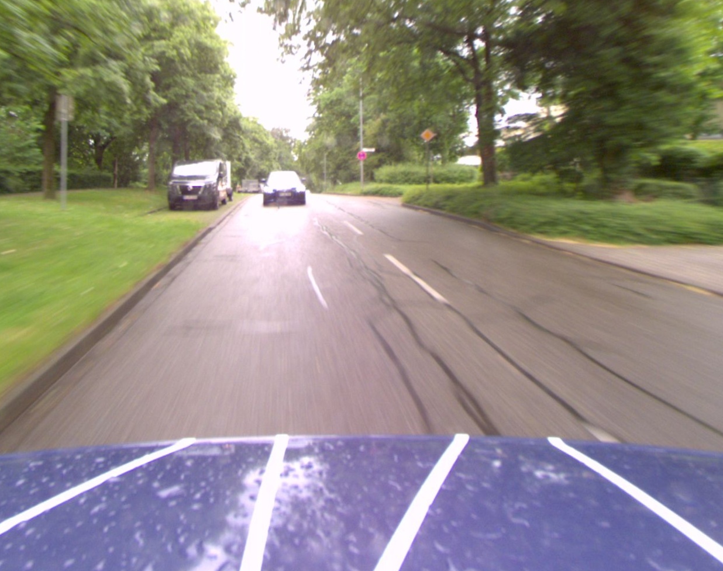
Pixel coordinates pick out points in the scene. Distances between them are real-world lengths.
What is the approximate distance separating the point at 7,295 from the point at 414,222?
11.5 metres

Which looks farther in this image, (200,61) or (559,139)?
(200,61)

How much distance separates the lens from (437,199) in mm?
19540

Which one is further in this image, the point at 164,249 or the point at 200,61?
the point at 200,61

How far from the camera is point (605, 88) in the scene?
1328cm

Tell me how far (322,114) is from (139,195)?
38.7 meters

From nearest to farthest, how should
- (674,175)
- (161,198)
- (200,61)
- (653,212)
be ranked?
(653,212) < (674,175) < (161,198) < (200,61)

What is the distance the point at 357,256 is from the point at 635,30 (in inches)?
369

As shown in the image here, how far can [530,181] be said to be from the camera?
2114 centimetres

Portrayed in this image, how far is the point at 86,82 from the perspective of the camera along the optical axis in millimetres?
13301

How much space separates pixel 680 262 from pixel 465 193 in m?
9.13

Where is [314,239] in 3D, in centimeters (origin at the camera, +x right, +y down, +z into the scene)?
(-110, -100, 1169)

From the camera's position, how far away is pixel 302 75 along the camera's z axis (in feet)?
55.1

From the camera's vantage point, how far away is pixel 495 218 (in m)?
14.3

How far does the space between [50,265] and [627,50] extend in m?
13.8

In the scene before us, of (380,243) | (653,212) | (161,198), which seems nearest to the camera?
(380,243)

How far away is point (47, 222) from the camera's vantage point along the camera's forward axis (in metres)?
10.4

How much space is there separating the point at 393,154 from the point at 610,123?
95.4 feet

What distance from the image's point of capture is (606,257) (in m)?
10.5

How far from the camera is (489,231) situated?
46.2 ft

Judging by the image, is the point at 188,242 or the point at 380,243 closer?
the point at 188,242

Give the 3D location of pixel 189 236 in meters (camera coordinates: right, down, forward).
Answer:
(-3.68, -0.99, 10.93)

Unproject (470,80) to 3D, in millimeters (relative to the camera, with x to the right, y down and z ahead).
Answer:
(4369, -8331, 21425)
